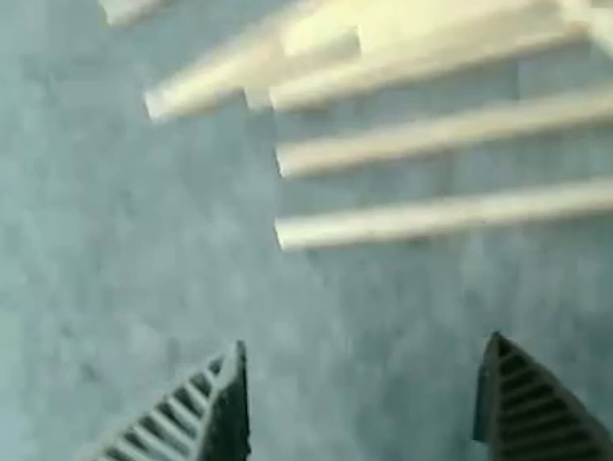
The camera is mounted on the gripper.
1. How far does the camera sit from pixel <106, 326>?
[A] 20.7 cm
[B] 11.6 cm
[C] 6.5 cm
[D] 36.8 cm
[A] 20.7 cm
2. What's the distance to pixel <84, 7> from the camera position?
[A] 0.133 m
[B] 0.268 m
[B] 0.268 m
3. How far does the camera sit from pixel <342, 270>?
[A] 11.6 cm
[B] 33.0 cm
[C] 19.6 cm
[C] 19.6 cm
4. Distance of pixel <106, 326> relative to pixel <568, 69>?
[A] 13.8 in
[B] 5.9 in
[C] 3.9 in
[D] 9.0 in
[B] 5.9 in
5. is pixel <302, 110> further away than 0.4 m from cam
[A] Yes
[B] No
[B] No
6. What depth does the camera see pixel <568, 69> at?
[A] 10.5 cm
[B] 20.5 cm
[B] 20.5 cm
